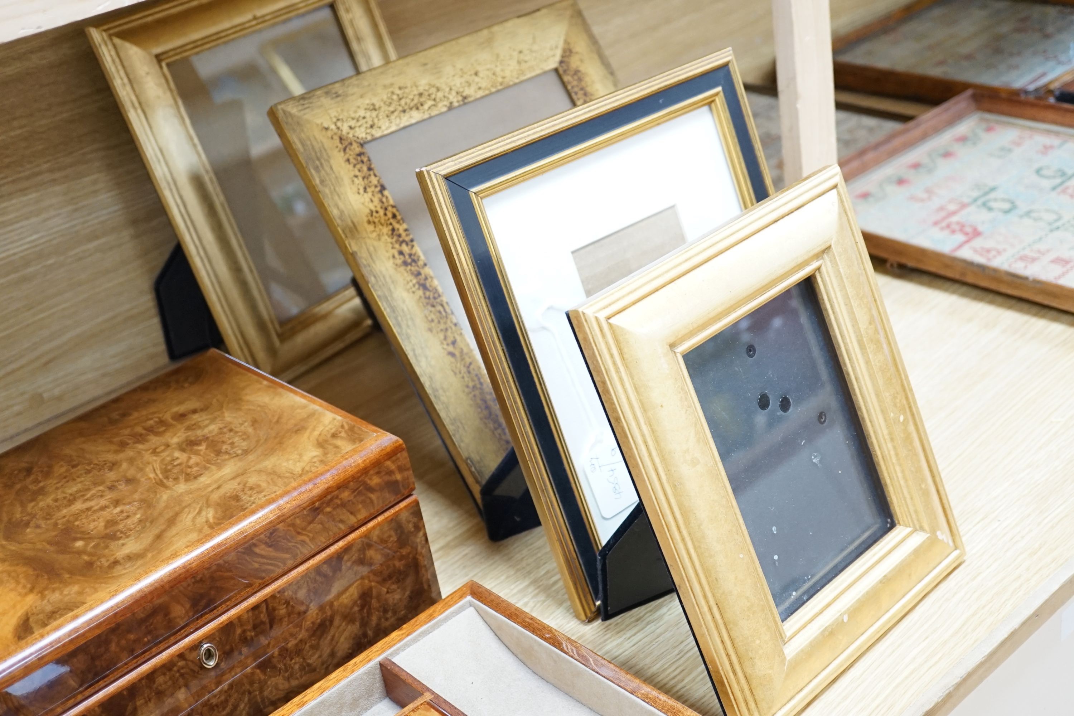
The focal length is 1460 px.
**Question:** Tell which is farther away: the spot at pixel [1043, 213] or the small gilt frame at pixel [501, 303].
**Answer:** the spot at pixel [1043, 213]

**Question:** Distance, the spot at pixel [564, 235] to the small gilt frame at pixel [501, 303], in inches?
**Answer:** 2.4 in

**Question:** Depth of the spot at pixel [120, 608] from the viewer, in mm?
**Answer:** 673 mm

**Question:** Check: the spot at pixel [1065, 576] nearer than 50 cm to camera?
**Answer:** no

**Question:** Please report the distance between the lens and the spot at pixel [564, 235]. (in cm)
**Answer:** 80.9 cm

